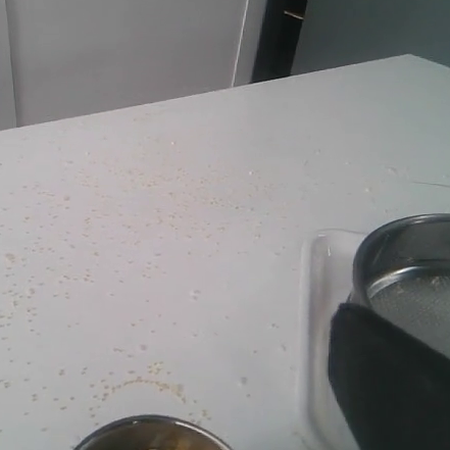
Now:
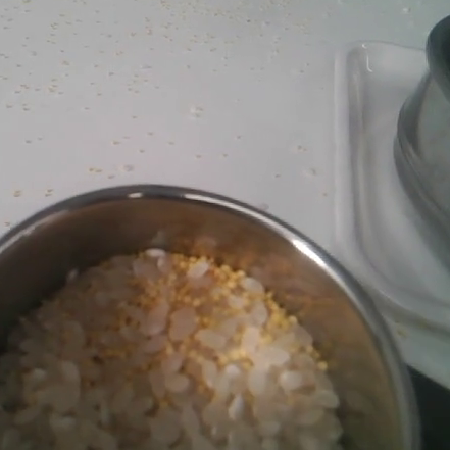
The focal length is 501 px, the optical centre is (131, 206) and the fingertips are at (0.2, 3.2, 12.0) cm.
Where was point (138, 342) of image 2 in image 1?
out of view
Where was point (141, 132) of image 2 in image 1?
[152, 314]
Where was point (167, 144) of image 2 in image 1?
[172, 325]
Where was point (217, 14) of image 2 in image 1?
[212, 202]
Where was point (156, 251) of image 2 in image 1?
out of view
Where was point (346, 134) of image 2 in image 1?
[307, 318]
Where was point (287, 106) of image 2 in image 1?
[265, 287]
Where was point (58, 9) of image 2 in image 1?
[90, 205]
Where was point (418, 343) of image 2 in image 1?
out of view
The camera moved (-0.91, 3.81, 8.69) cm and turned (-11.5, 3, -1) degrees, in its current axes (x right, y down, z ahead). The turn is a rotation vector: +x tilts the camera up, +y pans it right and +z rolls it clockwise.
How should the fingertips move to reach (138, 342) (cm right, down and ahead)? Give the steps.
In image 1: out of view, so can't triangulate
Estimated depth ≈ 8.4 cm
Right of the camera = (x - centre x) * depth / focal length = (138 - 131) * 8.4 / 501 = 0.1 cm
Down from the camera = (y - centre y) * depth / focal length = (342 - 206) * 8.4 / 501 = 2.3 cm
Offset = (right, down, depth) - fingertips = (0.1, 2.3, 8.4) - (0.2, 3.2, 12.0) = (-0.1, -0.9, -3.6) cm
Between the fingers? no
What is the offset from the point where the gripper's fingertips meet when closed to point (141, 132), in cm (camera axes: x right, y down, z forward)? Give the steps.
In image 1: (152, 314)
Lens distortion: small
Without the rotation = (152, 314) rotated by (11.5, -3, 1) degrees = (125, 212)
Shift in y = 212 - 132 = 80 px
Pixels from centre = 212 - 206 = 6 px
Depth = (focal length * move down - pixels from centre * move ahead) / shift = (501 * 3.81 - 6 * 8.69) / 80 = (1908.81 - 52.14) / 80 = 1856.67 / 80 = 23.2 cm
Right of the camera = (x - centre x) * depth / focal length = (141 - 131) * 23.2 / 501 = 0.5 cm
Down from the camera = (y - centre y) * depth / focal length = (132 - 206) * 23.2 / 501 = -3.4 cm
Offset = (right, down, depth) - fingertips = (0.5, -3.4, 23.2) - (0.2, 3.2, 12.0) = (0.3, -6.6, 11.2) cm
Between the fingers? no
